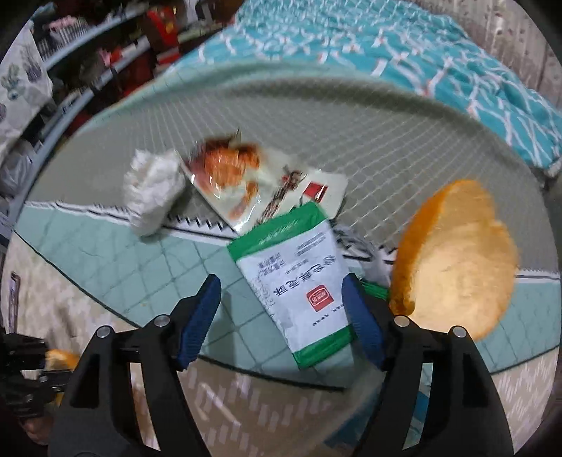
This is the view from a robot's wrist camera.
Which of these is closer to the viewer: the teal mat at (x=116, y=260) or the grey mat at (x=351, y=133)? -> the teal mat
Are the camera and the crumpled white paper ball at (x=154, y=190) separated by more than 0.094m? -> yes
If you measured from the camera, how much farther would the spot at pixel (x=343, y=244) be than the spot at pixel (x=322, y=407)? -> 0.049m
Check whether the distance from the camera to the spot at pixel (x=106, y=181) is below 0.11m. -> no
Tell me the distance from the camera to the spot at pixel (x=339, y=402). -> 0.092m
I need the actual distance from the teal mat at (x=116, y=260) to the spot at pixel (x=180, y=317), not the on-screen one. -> 0.128m
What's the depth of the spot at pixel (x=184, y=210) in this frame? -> 0.168m
